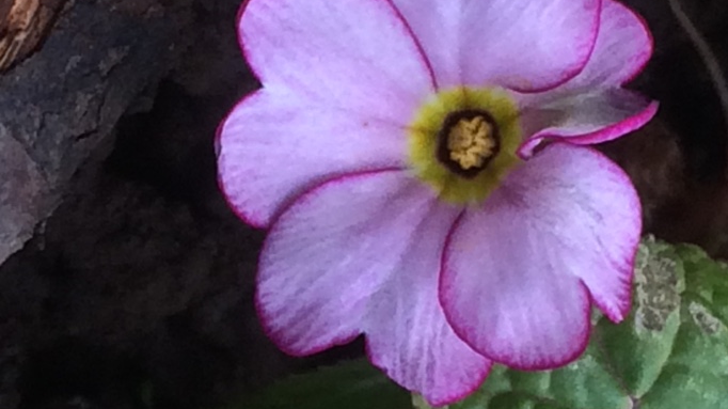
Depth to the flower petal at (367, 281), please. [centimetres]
10.6 cm.
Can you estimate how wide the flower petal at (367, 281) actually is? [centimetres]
1.3 cm.
